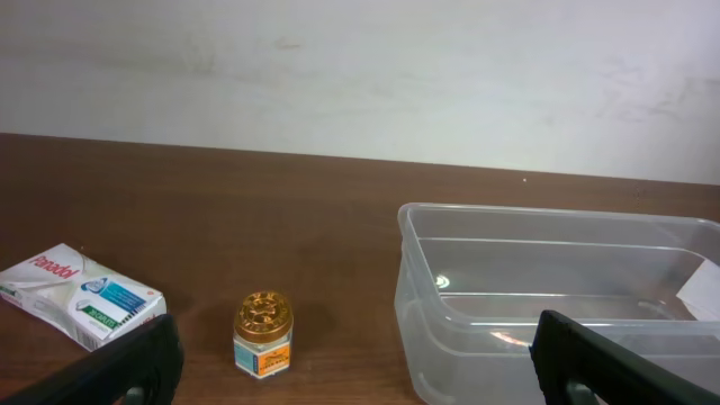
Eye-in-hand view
Which side of the frame, left or right, holds the box at 79,295?
Left.
Is the horizontal gap from the box at 79,295 to the left edge bigger than half the image width?
No.
